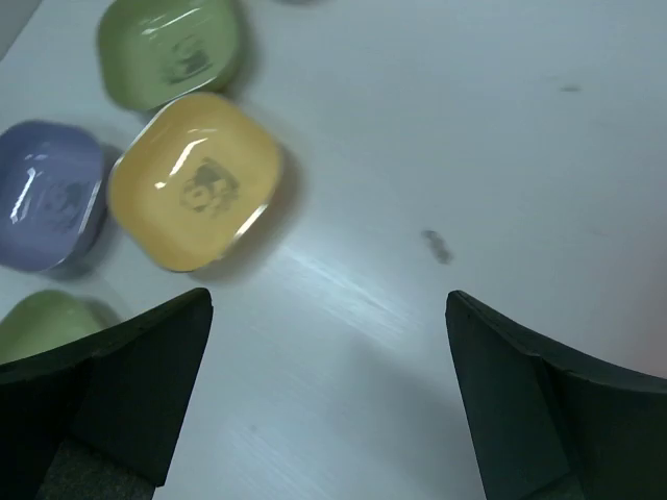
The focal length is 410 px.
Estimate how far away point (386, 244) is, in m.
0.33
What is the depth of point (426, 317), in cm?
31.3
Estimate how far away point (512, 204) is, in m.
0.32
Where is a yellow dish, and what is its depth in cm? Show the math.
Pixel: (198, 176)
Endpoints: (139, 243), (248, 118)
Span in pixels = sqrt((248 - 139)^2 + (243 - 118)^2) = 166 px
True span: about 14.2 cm
Distance from the camera = focal length * true span / span in pixels = 410 * 14.2 / 166 = 35.1 cm
